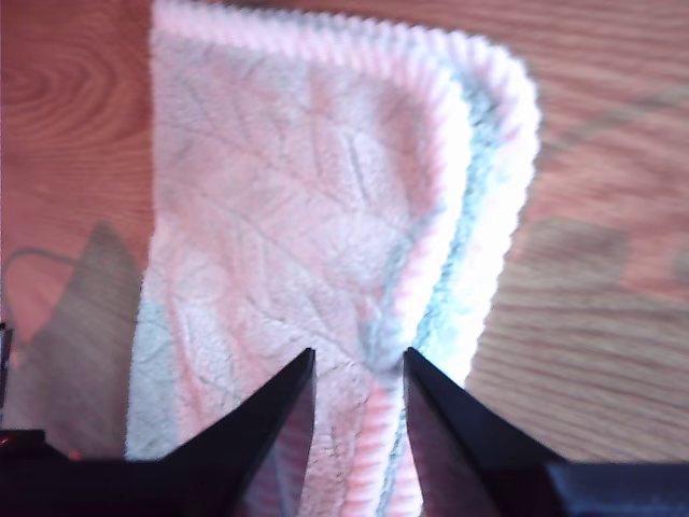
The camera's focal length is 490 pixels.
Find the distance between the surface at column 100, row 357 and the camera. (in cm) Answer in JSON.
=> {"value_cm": 25.3}
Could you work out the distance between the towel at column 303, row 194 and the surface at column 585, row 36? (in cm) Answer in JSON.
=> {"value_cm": 9.1}
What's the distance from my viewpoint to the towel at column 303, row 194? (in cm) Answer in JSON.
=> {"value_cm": 16.2}
